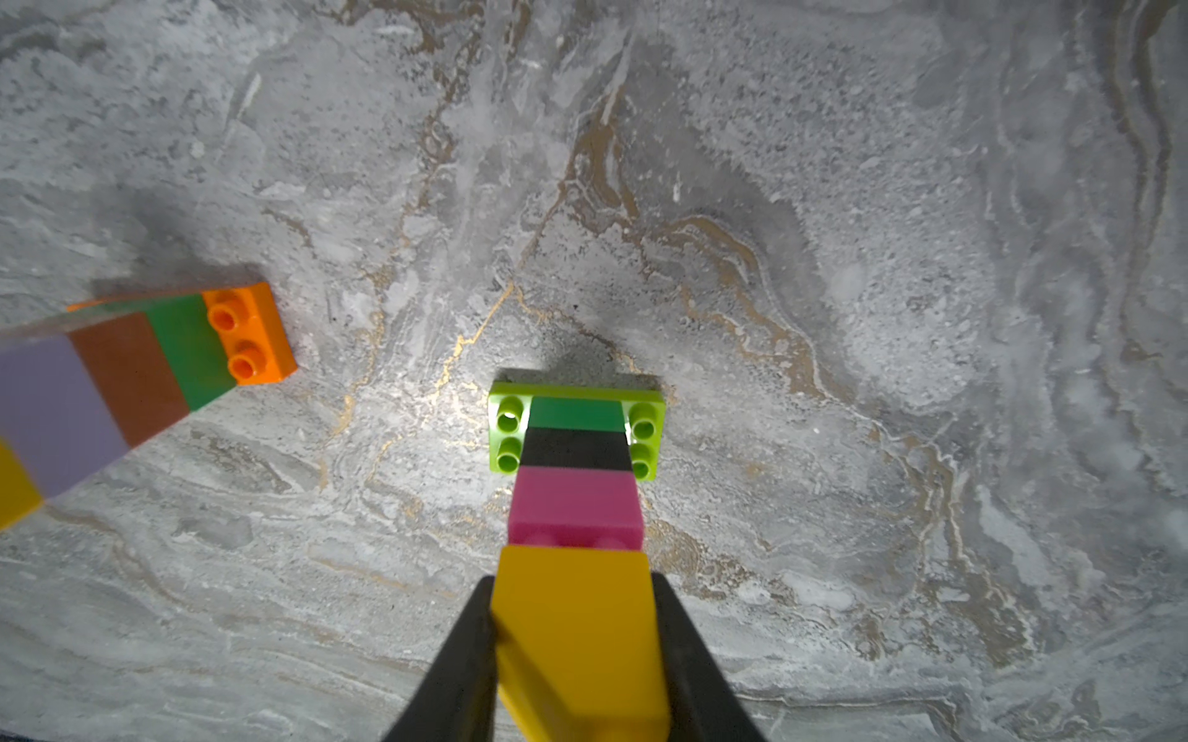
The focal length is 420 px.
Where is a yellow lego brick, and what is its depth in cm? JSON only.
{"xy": [579, 663], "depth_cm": 7.2}
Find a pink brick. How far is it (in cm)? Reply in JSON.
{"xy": [571, 506], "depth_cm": 9.8}
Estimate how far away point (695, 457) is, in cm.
16.0
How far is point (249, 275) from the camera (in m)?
0.133
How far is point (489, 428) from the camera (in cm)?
14.4
